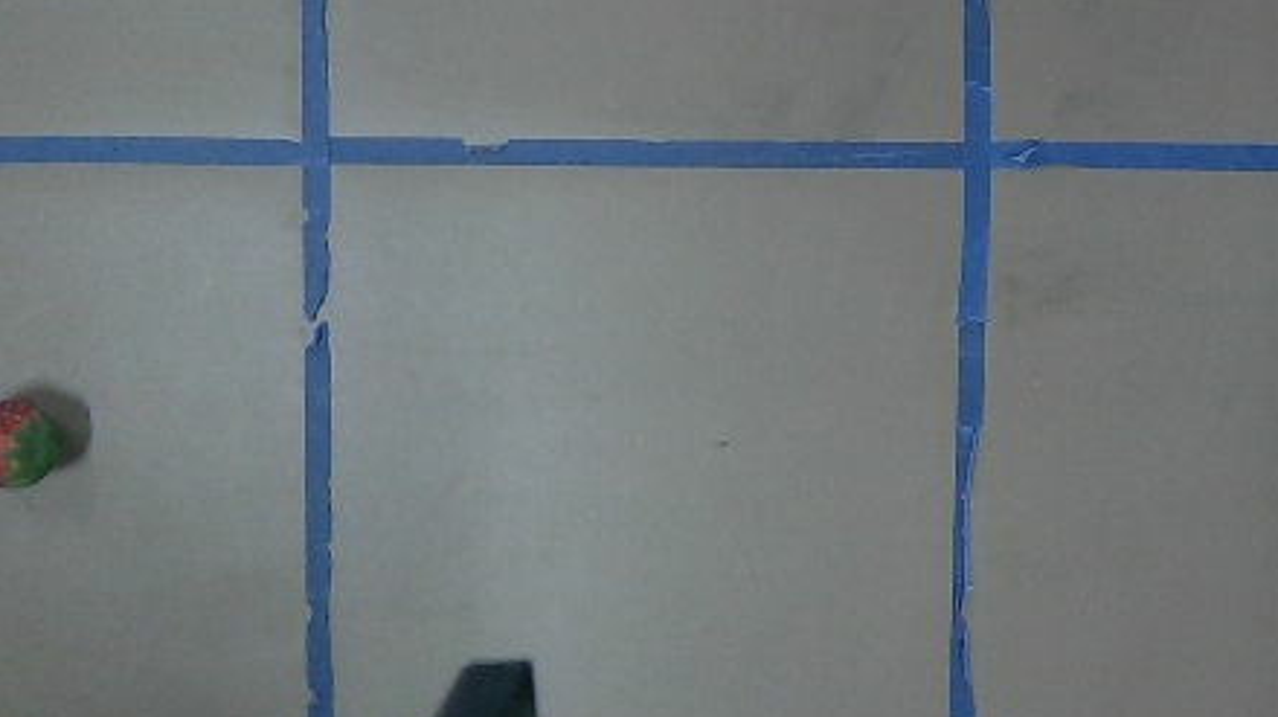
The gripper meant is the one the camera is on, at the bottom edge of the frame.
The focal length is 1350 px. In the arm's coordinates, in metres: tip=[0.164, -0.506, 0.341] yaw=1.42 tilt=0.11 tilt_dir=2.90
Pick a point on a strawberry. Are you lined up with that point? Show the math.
Strawberry: at (10, 442)
Where the gripper would land: (873, 359)
Gap right in the image ≈ -0.309 m
Gap up in the image ≈ -0.021 m
Image right, in the arm's axes = (cos(yaw), sin(yaw)) = (cos(1.42), sin(1.42)) = (0.150, 0.989)
Image up, in the arm's axes = (-sin(yaw), cos(yaw)) = (-0.989, 0.150)
Move = gap right · image right + gap up · image up = -0.309 · (0.150, 0.989) + (-0.021) · (-0.989, 0.150) = (-0.026, -0.309) m
Goal = tip + move = (0.164, -0.506) + (-0.026, -0.309) = (0.138, -0.815) m
Length of the move = √((-0.026)² + (-0.309)²) = 0.310 m
Lined up (within 0.02 m)? 0.310 ≥ 0.02, so no
